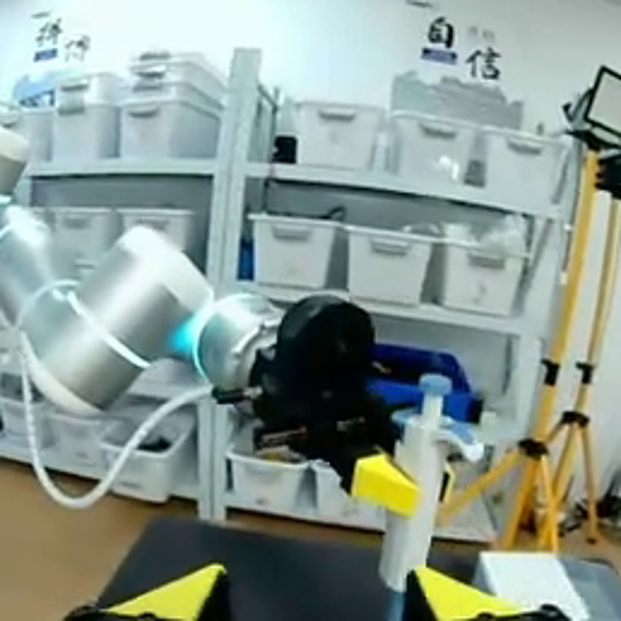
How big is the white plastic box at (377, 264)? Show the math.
Actual span ≈ 24.7 cm
Edges: (350, 261), (426, 272)
Span in the image = √((426 - 350)² + (272 - 261)²) = 77 px
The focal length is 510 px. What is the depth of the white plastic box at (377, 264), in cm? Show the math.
Depth = focal length · actual span / span in the image = 510 · 24.7 / 77 = 163.6 cm
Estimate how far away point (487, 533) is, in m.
1.93
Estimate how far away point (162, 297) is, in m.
0.41
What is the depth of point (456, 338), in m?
2.23
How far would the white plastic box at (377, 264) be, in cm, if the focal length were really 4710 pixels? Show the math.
Depth = focal length · actual span / span in the image = 4710 · 24.7 / 77 = 1510.9 cm
